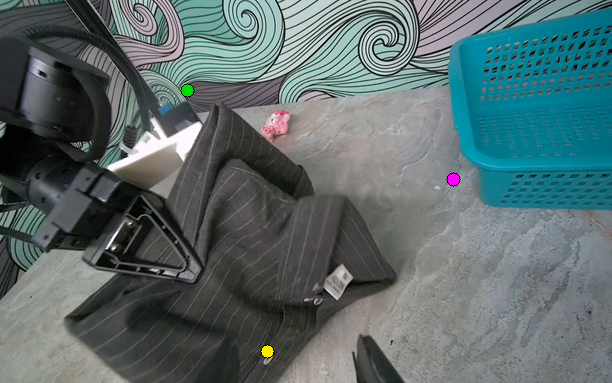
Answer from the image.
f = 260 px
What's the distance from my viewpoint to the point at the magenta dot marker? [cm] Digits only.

38.8

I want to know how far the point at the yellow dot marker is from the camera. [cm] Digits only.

24.6

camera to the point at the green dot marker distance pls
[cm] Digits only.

78.0

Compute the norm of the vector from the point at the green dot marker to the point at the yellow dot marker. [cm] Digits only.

75.6

